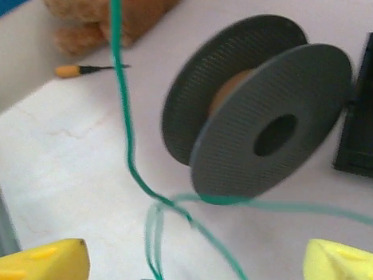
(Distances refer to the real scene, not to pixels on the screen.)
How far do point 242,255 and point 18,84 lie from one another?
1.982 ft

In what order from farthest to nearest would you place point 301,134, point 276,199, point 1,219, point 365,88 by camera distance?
point 1,219 → point 365,88 → point 276,199 → point 301,134

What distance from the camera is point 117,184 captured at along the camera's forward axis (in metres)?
0.46

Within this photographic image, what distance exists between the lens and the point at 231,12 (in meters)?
0.64

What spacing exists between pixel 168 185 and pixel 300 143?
185 millimetres

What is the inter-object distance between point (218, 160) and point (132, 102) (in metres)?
0.31

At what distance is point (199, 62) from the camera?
0.29 m

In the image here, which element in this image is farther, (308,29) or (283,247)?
(308,29)

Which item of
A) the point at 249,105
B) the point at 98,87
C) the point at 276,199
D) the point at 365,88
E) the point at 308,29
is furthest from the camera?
the point at 98,87

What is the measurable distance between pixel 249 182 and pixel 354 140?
16.0 cm

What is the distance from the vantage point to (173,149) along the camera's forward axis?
0.35 metres

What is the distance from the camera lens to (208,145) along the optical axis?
268mm

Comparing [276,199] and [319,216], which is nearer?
[319,216]

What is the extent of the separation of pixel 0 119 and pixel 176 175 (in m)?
0.42

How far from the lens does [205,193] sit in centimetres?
31.6

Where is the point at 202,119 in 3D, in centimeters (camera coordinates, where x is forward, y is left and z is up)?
(33.9, -1.8, 2.2)

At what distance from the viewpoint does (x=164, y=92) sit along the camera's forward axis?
54.9 centimetres

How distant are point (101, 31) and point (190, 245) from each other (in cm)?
46.9

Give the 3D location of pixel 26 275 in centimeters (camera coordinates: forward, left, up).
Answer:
(7.0, 3.6, -3.1)

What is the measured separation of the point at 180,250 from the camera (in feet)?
1.24

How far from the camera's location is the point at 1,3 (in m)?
0.59

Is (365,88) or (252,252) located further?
(365,88)

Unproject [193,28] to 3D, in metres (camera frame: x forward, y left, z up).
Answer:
(0.637, -0.014, 0.226)
